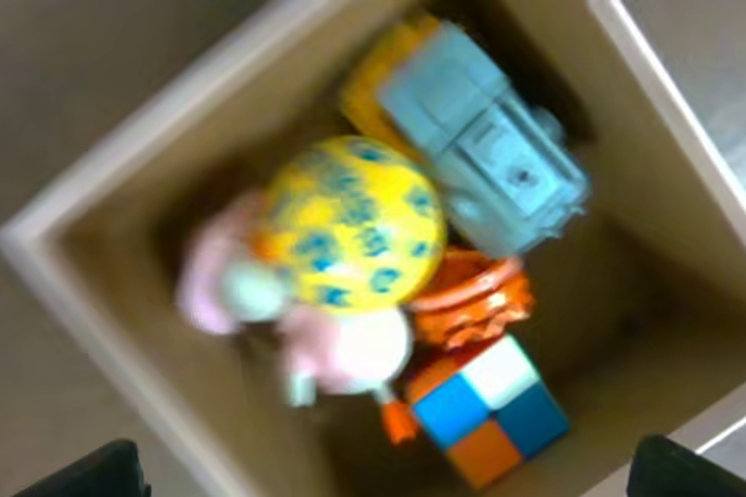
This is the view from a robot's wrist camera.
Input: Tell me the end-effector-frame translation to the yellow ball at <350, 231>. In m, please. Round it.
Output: Move 0.01 m left, 0.01 m up and 0.09 m forward.
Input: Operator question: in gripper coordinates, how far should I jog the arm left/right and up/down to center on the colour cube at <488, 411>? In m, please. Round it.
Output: Aligning the claw with the colour cube at <488, 411> in the gripper's frame takes 0.04 m right and 0.07 m down.
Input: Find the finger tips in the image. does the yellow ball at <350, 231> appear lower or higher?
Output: The yellow ball at <350, 231> is higher in the image.
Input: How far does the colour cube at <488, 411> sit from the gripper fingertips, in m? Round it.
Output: About 0.13 m straight-line.
